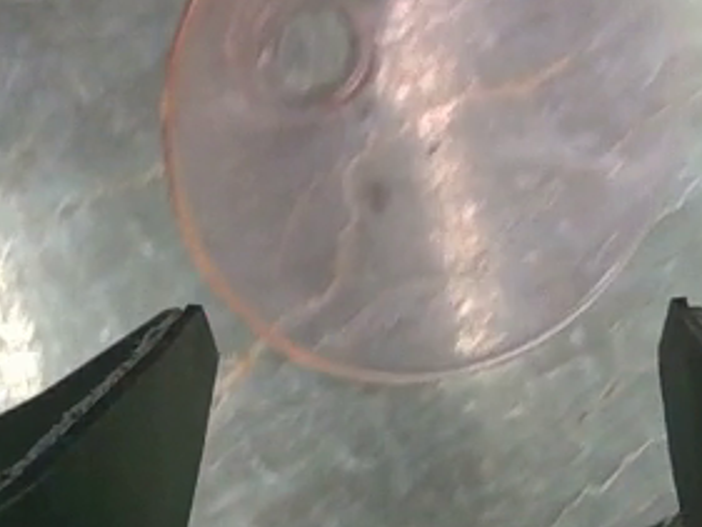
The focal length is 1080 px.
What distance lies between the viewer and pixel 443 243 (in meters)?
0.34

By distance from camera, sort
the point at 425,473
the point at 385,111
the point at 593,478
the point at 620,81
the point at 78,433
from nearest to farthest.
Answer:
the point at 78,433 < the point at 385,111 < the point at 620,81 < the point at 425,473 < the point at 593,478

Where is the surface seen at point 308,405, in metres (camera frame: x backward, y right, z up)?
(-0.341, -0.012, -0.044)

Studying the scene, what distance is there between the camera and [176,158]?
302 millimetres

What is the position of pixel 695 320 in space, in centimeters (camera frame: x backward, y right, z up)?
(-13.8, 4.5, -0.7)

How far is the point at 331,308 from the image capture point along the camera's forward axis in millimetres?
333

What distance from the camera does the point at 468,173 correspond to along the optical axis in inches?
13.07

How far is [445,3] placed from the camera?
0.31 meters

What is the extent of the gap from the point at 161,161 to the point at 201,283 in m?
0.04

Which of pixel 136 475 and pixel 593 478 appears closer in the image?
pixel 136 475

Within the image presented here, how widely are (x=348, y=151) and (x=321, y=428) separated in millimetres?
89

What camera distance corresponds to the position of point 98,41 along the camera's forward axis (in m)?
0.29

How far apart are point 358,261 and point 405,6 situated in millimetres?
78

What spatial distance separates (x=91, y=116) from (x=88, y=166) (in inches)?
0.54

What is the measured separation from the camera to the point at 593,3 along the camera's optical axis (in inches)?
12.83

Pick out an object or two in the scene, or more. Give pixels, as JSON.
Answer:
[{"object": "clear pinkish disc", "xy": [420, 93]}]

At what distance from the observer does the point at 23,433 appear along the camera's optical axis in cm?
10.2

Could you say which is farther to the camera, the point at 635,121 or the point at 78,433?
the point at 635,121
